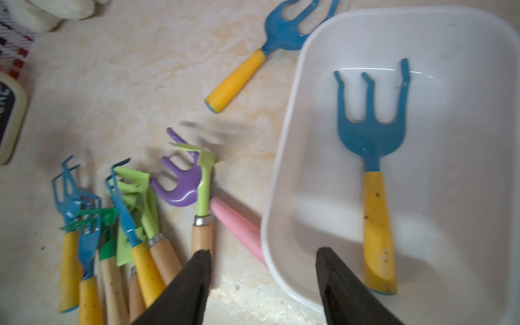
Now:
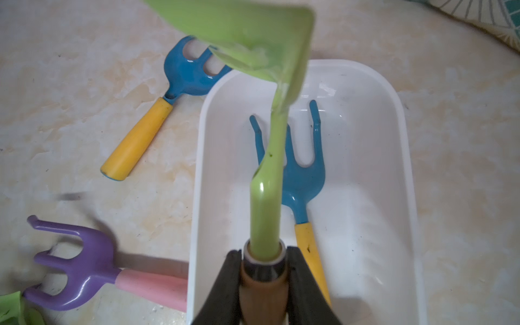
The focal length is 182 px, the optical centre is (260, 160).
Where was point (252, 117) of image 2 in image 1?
[336, 72]
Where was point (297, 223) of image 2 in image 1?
[368, 170]
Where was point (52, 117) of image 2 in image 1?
[172, 63]
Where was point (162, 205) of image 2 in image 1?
[243, 139]
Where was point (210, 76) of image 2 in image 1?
[301, 35]
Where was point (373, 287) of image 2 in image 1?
[444, 251]
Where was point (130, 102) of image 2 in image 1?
[229, 55]
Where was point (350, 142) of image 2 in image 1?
[441, 106]
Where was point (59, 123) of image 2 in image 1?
[176, 68]
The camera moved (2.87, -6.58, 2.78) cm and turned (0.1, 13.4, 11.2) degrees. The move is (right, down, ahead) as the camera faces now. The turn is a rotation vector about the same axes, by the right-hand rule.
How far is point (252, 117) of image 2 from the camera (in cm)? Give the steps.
Same point in image 1: (336, 72)
Lens distortion: small, but non-square pixels can throw off triangulation
Depth by eye: about 21.3 cm
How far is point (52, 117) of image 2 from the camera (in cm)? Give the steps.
Same point in image 1: (172, 63)
Lens distortion: small, but non-square pixels can throw off triangulation
Depth by eye: about 24.8 cm
